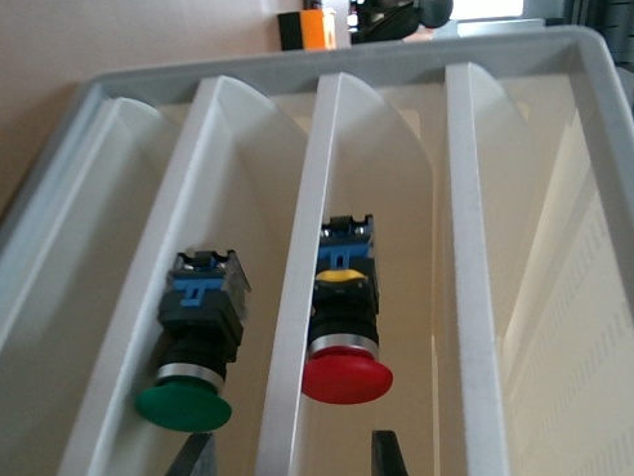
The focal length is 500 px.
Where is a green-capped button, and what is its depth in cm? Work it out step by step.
Location: (188, 405)
Edge pixels: (135, 405), (230, 405)
Span in pixels = 230 - 135 = 95 px
Actual span ~ 3.8 cm
Depth = focal length * actual span / span in pixels = 500 * 3.8 / 95 = 20.0 cm
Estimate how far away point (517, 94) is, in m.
0.261
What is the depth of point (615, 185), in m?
0.202
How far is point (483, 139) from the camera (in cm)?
26.8
